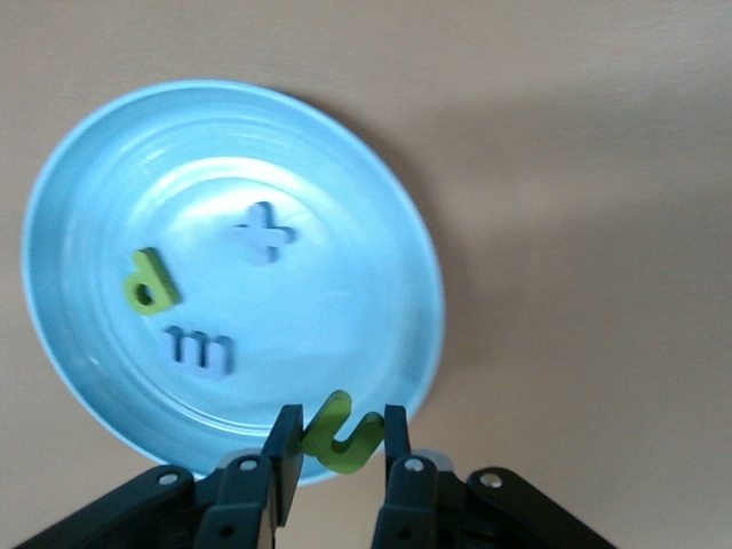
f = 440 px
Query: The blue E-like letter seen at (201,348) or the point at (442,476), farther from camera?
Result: The blue E-like letter seen at (201,348)
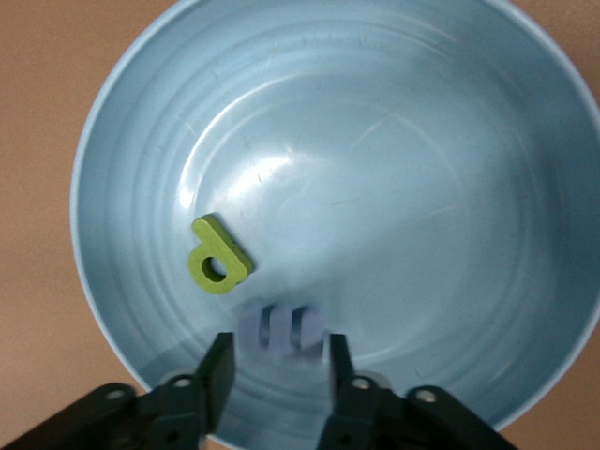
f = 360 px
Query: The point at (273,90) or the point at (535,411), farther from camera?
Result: The point at (535,411)
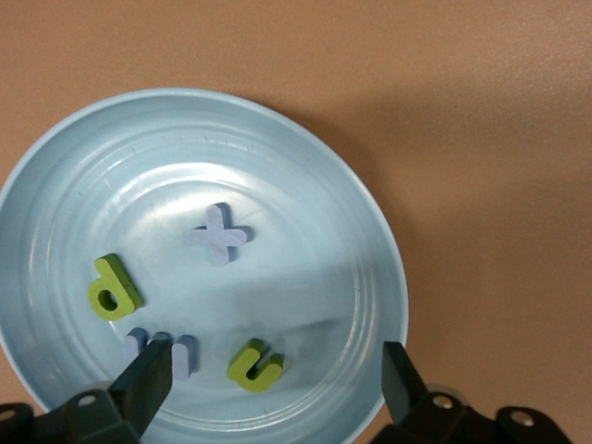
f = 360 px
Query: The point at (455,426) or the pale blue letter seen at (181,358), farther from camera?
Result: The pale blue letter seen at (181,358)
